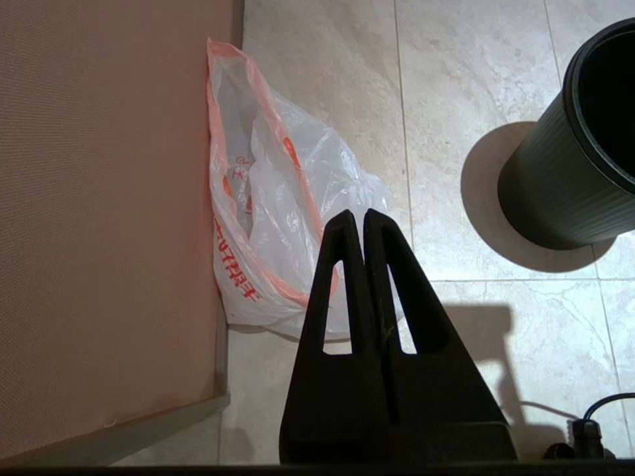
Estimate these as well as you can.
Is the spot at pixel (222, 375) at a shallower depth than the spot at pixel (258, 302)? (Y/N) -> N
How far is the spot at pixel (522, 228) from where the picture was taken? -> 71.7 centimeters
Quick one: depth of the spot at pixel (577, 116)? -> 47.3 centimeters
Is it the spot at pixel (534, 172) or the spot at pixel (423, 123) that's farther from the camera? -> The spot at pixel (423, 123)
